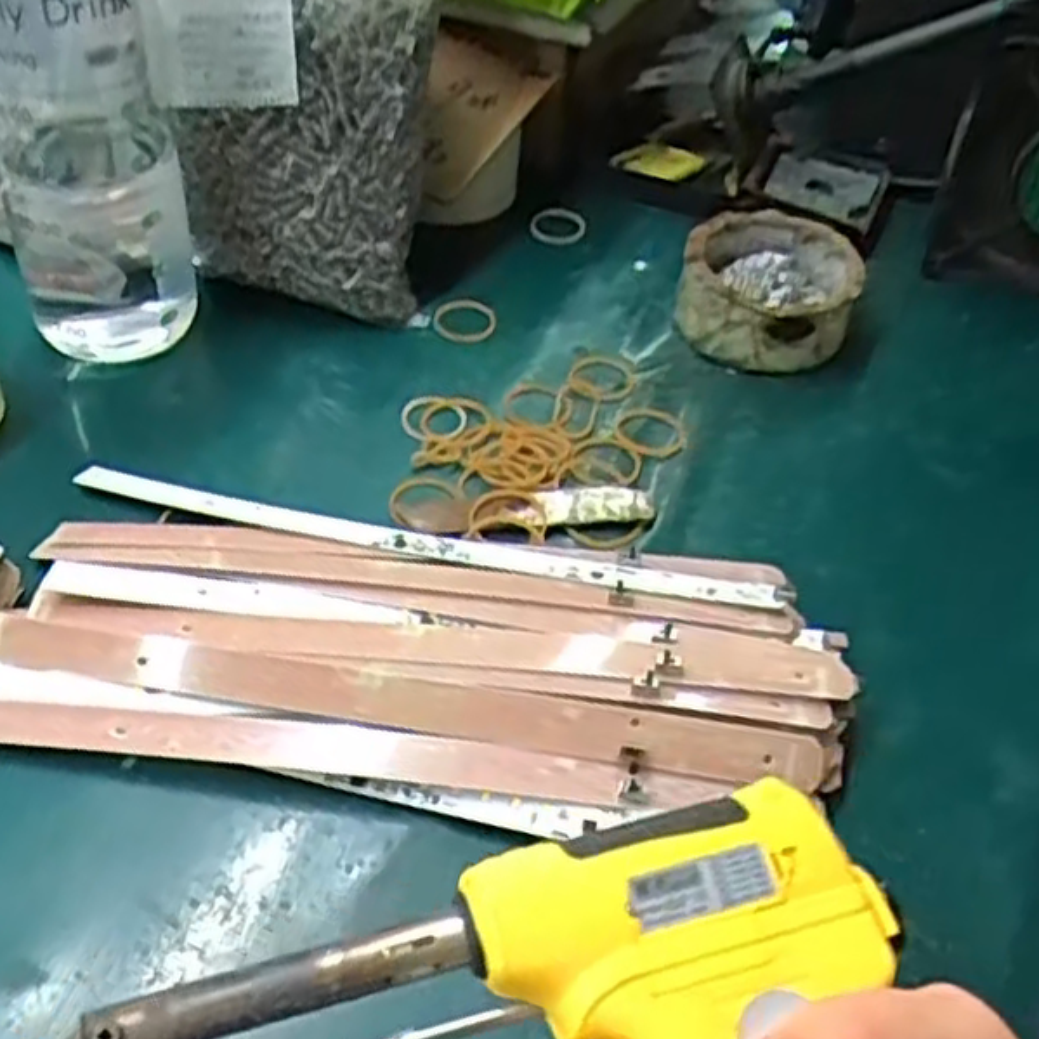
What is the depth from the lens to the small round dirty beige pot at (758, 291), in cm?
52.0
